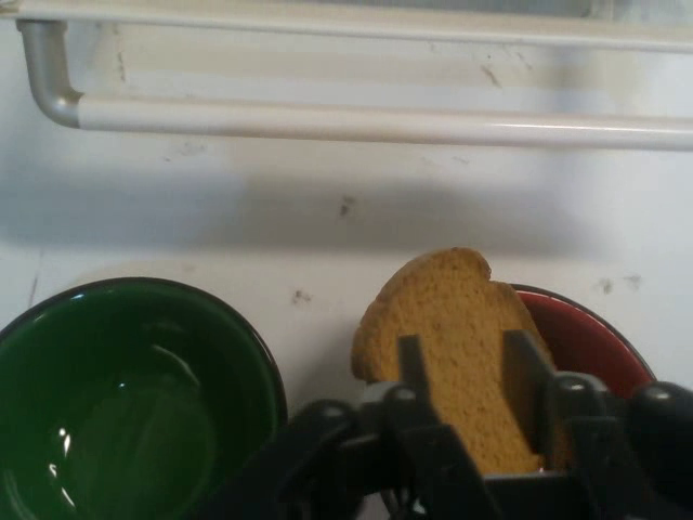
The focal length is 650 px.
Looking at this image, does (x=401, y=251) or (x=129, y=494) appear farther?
(x=401, y=251)

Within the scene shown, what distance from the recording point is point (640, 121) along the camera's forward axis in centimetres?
33.3

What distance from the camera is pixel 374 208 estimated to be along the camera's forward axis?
1.432 feet

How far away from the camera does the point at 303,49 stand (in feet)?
1.63

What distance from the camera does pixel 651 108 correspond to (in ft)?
1.64

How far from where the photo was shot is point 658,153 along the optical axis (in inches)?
18.90

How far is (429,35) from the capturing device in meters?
0.30

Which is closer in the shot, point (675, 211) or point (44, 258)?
point (44, 258)

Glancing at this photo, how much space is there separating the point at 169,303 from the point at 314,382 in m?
0.10

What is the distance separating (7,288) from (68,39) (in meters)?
0.20

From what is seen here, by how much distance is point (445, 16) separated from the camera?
1.006 ft

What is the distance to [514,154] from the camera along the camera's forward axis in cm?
46.8

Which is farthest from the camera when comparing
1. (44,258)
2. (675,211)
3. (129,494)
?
(675,211)

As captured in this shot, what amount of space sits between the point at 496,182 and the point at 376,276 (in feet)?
0.38

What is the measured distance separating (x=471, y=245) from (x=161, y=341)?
0.20m

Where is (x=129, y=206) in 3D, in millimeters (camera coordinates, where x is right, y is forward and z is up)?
(-139, 420, 34)

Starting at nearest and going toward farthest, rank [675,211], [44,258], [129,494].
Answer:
[129,494]
[44,258]
[675,211]

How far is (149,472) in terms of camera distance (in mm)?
343

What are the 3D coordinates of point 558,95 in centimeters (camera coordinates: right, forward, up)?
(15.9, 49.8, 12.3)

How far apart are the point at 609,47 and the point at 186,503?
0.999 ft

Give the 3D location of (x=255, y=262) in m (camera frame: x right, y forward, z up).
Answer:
(-0.058, 0.411, -0.002)

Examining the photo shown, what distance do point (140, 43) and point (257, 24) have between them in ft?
0.75

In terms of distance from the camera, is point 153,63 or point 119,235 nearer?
point 119,235
